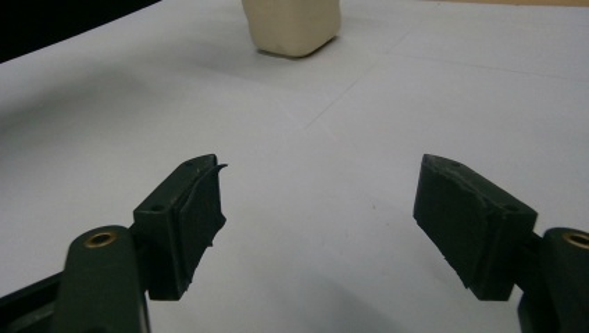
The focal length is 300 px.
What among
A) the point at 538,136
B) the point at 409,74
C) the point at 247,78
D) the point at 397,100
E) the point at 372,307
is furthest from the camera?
the point at 247,78

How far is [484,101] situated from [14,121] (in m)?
0.428

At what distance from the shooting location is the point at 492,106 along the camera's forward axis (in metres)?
0.206

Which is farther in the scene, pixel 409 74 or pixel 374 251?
pixel 409 74

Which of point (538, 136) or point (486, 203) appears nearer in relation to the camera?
point (486, 203)

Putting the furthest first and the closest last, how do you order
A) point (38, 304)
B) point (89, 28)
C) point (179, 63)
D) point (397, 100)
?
point (89, 28)
point (179, 63)
point (397, 100)
point (38, 304)

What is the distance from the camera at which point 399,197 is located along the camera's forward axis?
0.164 m

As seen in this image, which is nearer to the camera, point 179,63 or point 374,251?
point 374,251

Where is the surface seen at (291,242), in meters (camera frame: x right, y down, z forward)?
(-0.001, 0.038, 0.155)

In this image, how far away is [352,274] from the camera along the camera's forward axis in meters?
0.138

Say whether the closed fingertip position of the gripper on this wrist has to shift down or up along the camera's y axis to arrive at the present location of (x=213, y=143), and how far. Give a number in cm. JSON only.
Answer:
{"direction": "up", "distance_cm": 2.6}

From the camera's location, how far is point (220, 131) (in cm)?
23.7

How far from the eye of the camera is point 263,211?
172 mm

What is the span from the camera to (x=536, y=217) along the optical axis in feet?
0.221

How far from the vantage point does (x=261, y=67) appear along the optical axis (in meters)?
0.307

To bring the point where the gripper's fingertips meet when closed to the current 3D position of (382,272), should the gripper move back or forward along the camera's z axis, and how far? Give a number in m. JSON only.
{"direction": "forward", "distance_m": 0.023}

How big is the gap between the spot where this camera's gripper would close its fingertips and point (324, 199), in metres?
0.061

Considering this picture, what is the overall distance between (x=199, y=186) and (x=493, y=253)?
7.6 centimetres

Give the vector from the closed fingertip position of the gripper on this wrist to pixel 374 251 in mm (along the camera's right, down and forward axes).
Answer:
(30, 32, 31)

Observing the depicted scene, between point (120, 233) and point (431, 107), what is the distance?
0.211 metres

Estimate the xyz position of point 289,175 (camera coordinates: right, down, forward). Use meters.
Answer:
(-0.002, 0.005, 0.190)

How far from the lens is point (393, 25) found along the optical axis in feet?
1.093

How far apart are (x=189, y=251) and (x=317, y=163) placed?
0.126 metres

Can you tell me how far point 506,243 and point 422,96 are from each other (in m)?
0.181

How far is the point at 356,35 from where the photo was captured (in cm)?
33.0

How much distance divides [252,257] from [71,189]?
0.155 meters

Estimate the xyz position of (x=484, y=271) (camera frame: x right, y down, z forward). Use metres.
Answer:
(0.047, 0.025, 0.073)
